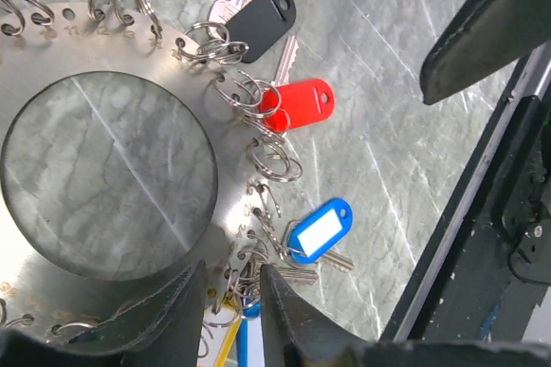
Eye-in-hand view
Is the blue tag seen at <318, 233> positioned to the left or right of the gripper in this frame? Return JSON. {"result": "right"}
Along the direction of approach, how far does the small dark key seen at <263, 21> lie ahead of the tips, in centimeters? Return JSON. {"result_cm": 11.5}
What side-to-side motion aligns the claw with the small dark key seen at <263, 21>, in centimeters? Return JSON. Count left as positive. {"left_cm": -1.3}
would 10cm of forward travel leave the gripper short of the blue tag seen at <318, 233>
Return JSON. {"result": false}
